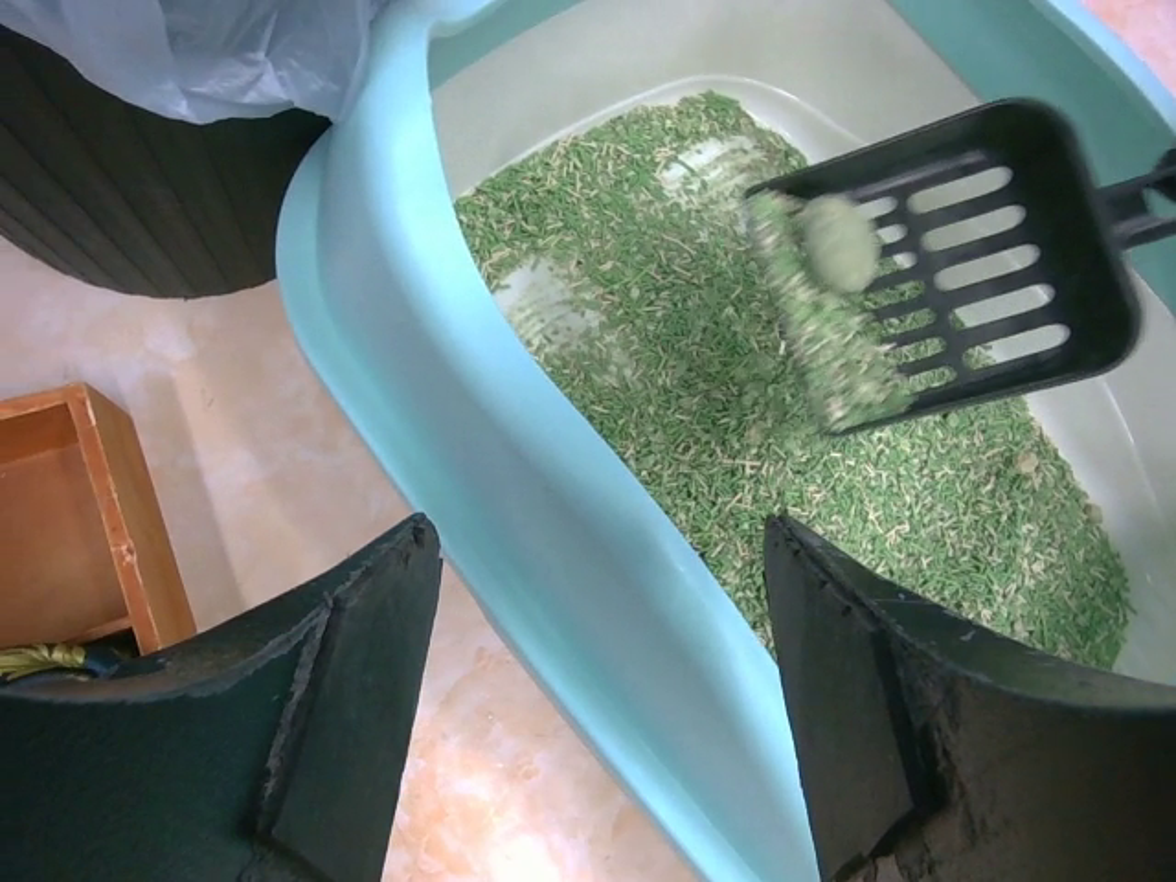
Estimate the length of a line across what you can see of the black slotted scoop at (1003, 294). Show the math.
Actual size ≈ 9.9 cm
Endpoints: (943, 119), (1036, 390)
Size in the image = sqrt((1036 - 943)^2 + (390 - 119)^2) = 287 px
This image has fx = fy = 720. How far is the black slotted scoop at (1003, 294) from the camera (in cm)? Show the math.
Distance from the camera = focal length * actual size / size in the image = 720 * 9.9 / 287 = 24.8 cm
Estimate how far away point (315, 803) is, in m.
0.09
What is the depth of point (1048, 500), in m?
0.39
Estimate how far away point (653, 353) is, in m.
0.35
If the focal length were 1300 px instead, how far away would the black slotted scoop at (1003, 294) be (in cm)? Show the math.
Distance from the camera = focal length * actual size / size in the image = 1300 * 9.9 / 287 = 44.8 cm
